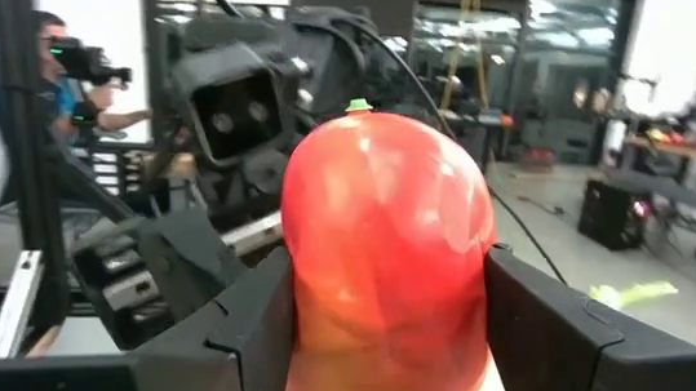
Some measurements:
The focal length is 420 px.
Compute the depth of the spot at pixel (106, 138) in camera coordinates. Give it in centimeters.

168.7 cm or so.

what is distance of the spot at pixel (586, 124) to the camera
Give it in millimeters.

4971 mm from the camera.

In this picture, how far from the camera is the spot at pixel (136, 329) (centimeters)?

Approximately 18.9 cm.

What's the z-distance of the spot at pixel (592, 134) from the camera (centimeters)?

500.0 cm or so.

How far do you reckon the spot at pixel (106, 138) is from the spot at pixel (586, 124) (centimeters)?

Around 510.1 cm.

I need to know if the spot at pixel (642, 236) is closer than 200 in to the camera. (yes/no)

yes

